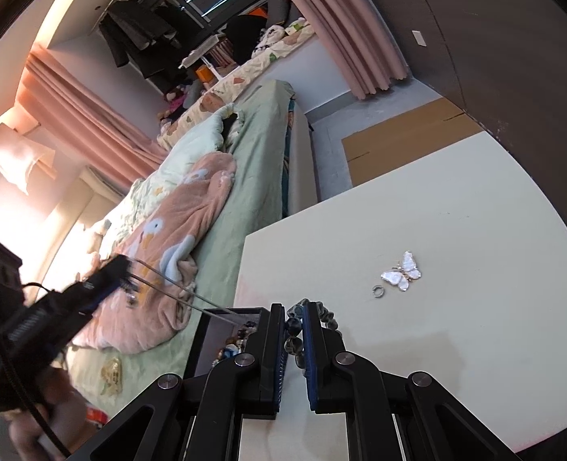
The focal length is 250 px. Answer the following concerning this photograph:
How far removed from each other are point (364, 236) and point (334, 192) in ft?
2.756

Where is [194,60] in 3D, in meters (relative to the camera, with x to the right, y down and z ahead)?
(-0.650, -1.246, 1.419)

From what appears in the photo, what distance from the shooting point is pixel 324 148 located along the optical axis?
1.387m

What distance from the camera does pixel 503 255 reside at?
16.5 centimetres

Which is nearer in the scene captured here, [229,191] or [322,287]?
[322,287]

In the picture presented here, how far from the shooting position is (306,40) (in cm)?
124.9

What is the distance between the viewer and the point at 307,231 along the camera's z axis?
1.176ft

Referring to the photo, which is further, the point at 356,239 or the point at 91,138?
the point at 91,138

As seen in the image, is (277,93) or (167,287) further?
(277,93)

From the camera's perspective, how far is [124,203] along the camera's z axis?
1.395 metres

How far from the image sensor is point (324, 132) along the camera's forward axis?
4.988ft

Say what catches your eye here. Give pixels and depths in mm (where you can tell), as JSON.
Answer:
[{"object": "butterfly brooch", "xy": [402, 272], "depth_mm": 230}, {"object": "small ring", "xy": [377, 291]}, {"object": "dark bead bracelet", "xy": [324, 313]}]

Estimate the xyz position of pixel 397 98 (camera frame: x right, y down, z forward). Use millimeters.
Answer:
(687, -826, 1267)

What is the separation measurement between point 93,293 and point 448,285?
0.297 m

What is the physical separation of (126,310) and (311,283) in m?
0.411

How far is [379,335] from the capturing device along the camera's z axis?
0.208 metres

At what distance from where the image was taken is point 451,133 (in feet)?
2.780

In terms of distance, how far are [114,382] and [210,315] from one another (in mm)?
454
